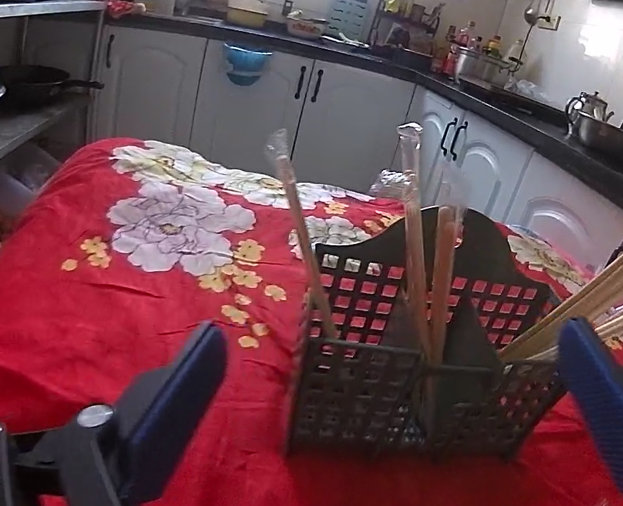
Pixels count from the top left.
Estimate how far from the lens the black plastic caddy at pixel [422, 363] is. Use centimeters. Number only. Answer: 22.1
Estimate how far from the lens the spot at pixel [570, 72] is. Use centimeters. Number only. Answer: 140.2
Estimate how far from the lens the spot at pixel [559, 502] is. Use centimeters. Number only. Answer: 23.8
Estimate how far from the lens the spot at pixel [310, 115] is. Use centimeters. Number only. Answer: 158.9
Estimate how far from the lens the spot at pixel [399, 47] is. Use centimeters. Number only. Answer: 176.4
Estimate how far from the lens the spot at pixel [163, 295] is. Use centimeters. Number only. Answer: 36.6
